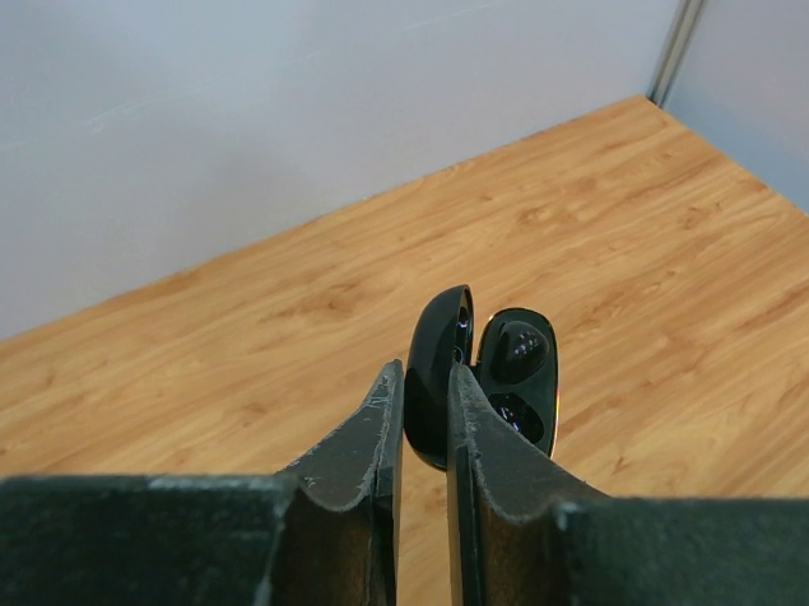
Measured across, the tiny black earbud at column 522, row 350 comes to 13 millimetres.
